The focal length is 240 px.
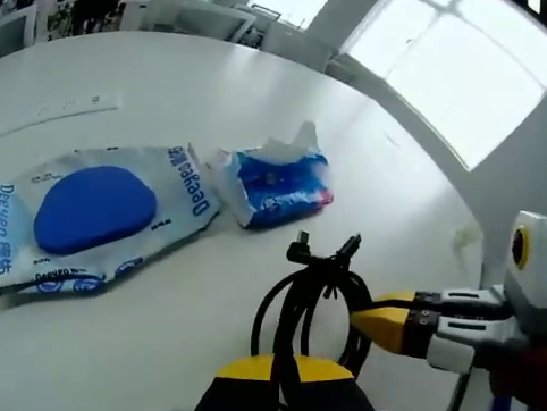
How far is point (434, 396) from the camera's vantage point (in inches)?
6.80

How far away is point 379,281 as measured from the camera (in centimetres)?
25.6

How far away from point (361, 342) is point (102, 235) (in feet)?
0.710

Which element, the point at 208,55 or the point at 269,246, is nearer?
the point at 269,246

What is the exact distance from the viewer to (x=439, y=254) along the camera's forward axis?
363mm

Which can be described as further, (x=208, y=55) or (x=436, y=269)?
(x=208, y=55)

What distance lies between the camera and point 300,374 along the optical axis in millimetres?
78

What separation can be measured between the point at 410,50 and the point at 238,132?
2.432 metres

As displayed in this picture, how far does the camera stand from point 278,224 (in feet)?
0.813

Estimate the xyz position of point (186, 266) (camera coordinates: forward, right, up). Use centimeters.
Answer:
(18.2, -7.1, -4.7)

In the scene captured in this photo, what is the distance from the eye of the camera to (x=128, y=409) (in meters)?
0.095

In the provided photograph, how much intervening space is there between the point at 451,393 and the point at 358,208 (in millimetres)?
309

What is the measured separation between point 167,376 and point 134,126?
272 millimetres

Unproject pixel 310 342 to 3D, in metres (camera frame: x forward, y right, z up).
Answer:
(0.178, 0.030, -0.115)

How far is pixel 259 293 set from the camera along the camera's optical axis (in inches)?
7.54

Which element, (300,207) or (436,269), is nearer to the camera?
(300,207)

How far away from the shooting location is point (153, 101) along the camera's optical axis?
0.302 m
